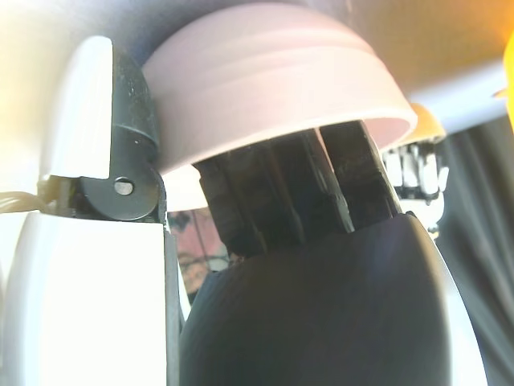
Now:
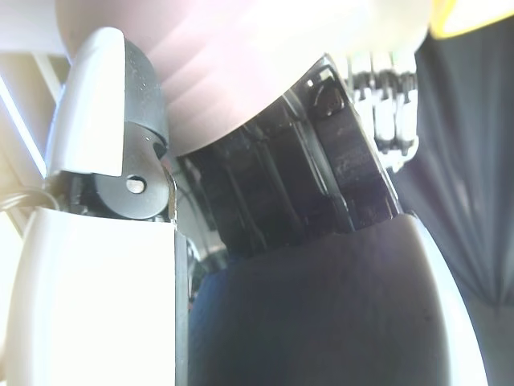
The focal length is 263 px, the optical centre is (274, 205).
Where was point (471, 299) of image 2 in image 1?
out of view
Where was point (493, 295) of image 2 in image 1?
out of view
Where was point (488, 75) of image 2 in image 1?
out of view
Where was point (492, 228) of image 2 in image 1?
out of view
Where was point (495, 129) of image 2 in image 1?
out of view
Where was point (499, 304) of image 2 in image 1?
out of view
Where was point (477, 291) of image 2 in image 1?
out of view
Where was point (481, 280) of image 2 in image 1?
out of view
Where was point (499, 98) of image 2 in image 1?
out of view
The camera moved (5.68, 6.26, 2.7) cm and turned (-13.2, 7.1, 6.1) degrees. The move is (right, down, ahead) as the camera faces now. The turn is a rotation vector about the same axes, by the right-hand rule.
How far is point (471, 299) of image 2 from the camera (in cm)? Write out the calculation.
In image 1: out of view, so can't triangulate
Depth by eye ≈ 80.8 cm
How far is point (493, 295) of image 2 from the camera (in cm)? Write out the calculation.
In image 1: out of view, so can't triangulate
Depth by eye ≈ 77.4 cm
